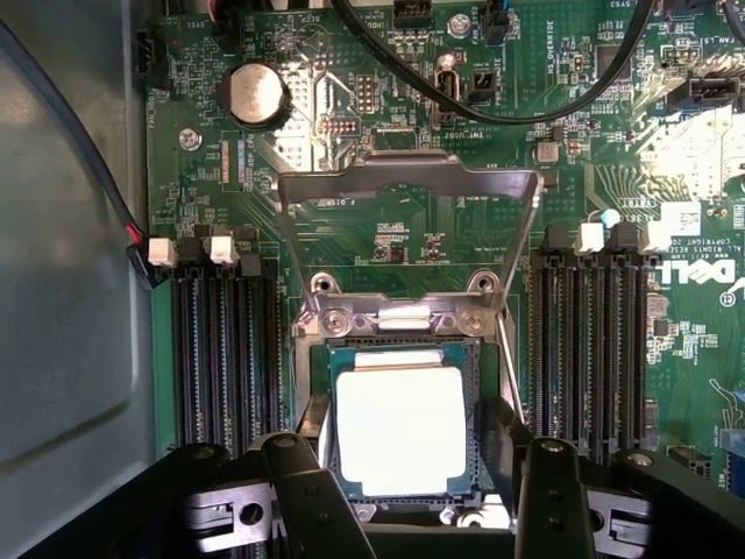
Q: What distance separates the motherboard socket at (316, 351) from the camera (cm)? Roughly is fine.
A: 16 centimetres.
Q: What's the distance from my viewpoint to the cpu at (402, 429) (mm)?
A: 154 millimetres.
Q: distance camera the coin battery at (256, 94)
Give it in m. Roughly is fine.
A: 0.16 metres.
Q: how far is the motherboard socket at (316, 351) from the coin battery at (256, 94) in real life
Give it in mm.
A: 91 millimetres.
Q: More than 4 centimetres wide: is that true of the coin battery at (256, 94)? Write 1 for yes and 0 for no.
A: 0
